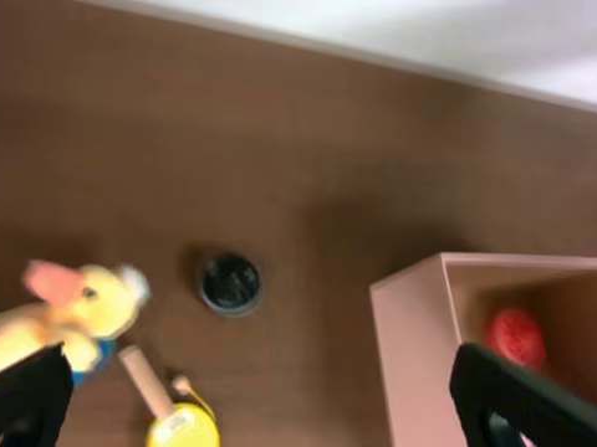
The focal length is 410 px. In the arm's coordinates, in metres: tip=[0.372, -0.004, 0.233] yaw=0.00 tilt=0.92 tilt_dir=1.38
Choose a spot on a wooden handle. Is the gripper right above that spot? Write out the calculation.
Wooden handle: at (133, 359)
Going straight down, the gripper lands at: (186, 400)
Offset right in the picture ≈ -0.042 m
Offset up in the picture ≈ 0.028 m
Picture right, in the arm's axes = (cos(yaw), sin(yaw)) = (cos(0.00), sin(0.00)) = (1.000, 0.000)
Picture up, in the arm's axes = (-sin(yaw), cos(yaw)) = (0.000, 1.000)
Move = offset right · picture right + offset up · picture up = -0.042 · (1.000, 0.000) + 0.028 · (0.000, 1.000) = (-0.042, 0.028) m
Target = tip + move = (0.372, -0.004) + (-0.042, 0.028) = (0.330, 0.024) m
Distance to move = √((-0.042)² + 0.028²) = 0.050 m
Lined up (within 0.02 m)? 0.050 ≥ 0.02, so no
